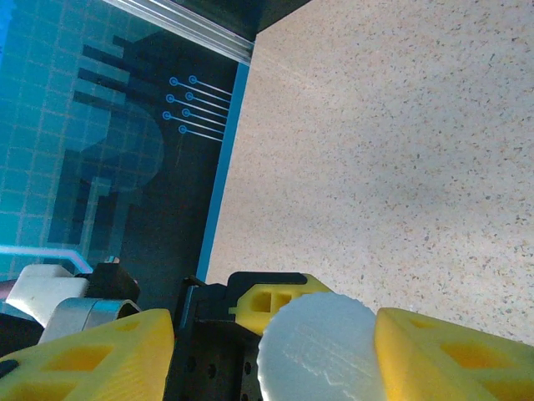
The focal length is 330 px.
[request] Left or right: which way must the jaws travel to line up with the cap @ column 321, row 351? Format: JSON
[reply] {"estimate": "right"}
